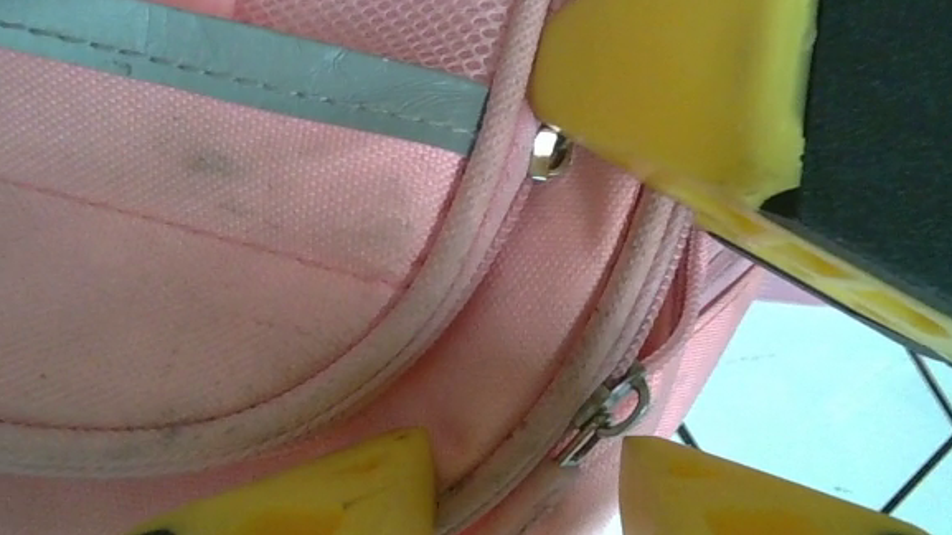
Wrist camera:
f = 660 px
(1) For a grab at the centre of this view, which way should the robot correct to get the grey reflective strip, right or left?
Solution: left
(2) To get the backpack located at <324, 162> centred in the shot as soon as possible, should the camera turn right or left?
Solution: left
